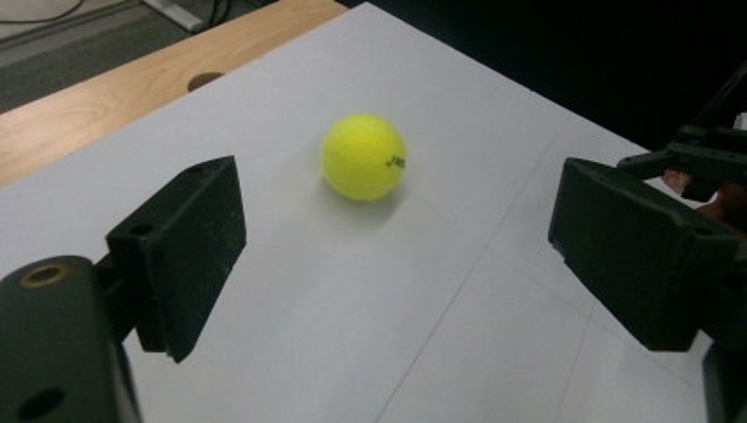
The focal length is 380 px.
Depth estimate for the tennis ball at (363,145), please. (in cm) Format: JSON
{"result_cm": 27.0}
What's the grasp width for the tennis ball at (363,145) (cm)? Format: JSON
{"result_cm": 6.2}
